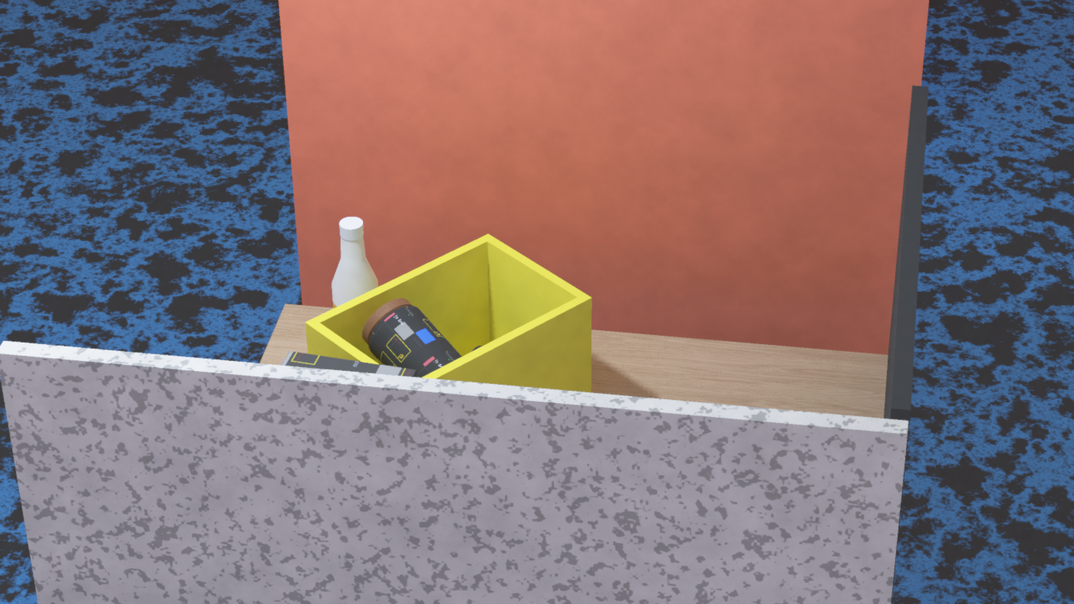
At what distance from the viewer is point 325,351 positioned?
9.860 feet

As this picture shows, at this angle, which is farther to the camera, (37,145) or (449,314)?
(37,145)

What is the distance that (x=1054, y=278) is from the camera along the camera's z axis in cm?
475.4

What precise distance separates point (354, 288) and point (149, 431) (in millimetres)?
833

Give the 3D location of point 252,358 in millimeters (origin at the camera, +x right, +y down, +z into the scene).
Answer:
(-536, 106, 4558)

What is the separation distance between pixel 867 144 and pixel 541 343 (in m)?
0.531

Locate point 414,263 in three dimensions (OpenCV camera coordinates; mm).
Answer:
(-173, -55, 3426)

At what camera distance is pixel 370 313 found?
307.2cm

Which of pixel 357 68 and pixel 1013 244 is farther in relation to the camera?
pixel 1013 244

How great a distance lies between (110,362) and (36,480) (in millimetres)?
177

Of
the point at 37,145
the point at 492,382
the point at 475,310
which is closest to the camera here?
the point at 492,382

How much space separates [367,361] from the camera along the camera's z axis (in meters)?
2.947

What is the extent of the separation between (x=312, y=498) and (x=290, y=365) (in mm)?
570

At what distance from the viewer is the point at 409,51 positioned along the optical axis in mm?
3232

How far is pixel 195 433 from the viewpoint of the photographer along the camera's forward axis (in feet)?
7.542

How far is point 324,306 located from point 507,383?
1.831 feet

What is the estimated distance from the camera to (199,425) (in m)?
2.292

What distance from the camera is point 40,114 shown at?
531.7 centimetres

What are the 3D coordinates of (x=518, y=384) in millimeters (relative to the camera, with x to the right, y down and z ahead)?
(-23, 103, 3030)

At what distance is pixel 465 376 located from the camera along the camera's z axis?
295.3cm

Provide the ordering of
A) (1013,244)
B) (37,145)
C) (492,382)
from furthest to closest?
(37,145) → (1013,244) → (492,382)

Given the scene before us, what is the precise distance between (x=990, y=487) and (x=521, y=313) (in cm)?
136.3

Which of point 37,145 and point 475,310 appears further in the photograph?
point 37,145
